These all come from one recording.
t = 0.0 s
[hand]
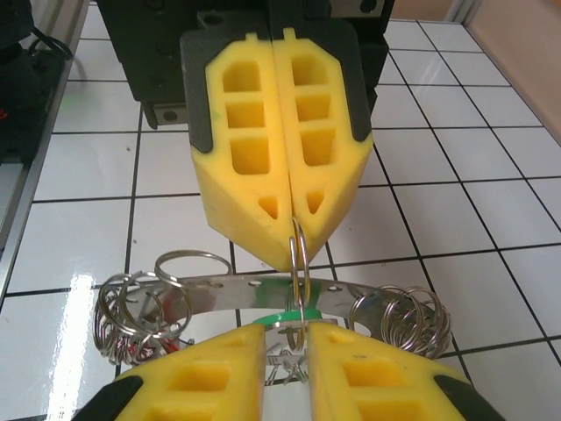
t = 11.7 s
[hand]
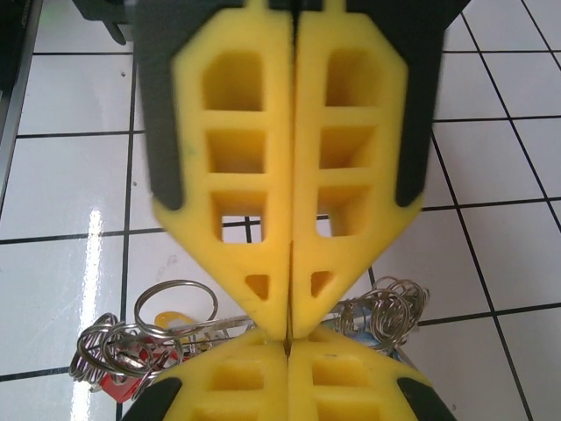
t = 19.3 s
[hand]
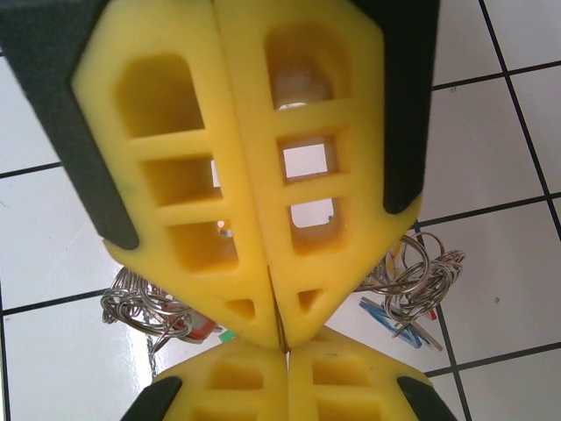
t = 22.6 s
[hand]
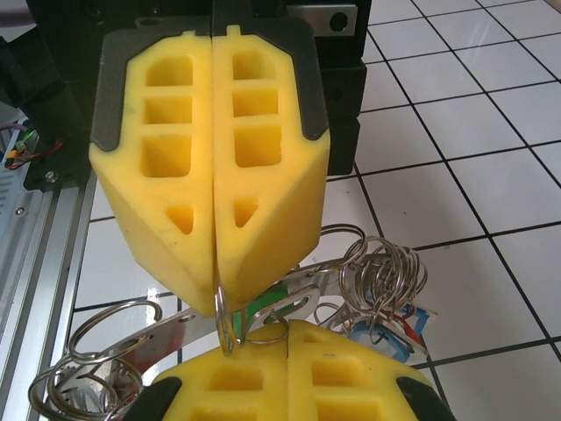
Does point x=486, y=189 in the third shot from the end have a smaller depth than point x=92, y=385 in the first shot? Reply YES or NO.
NO.

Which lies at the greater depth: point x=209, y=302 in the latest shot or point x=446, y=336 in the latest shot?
Point x=446, y=336 in the latest shot.

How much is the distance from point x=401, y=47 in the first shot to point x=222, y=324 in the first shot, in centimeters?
Roughly 56.8 cm.

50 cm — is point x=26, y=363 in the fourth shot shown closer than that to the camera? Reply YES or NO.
YES.

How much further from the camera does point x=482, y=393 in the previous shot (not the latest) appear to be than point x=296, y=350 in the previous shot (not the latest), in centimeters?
Roughly 15.7 cm.

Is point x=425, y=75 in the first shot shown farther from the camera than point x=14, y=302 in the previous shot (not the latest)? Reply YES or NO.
YES.

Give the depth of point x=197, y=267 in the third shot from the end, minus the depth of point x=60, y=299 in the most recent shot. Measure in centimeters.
-4.5 cm.

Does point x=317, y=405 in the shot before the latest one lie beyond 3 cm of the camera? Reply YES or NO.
YES.

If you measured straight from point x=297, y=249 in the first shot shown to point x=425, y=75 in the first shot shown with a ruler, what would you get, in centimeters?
Roughly 59.1 cm.

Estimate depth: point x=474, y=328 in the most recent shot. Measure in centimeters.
Roughly 28.6 cm.

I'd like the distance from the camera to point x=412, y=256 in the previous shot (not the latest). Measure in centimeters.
Roughly 24.4 cm.

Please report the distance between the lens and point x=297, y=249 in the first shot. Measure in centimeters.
Roughly 8.9 cm.

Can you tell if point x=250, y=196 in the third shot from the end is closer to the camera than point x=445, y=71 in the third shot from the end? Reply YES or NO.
YES.

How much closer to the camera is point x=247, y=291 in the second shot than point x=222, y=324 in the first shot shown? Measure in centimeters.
24.1 cm.

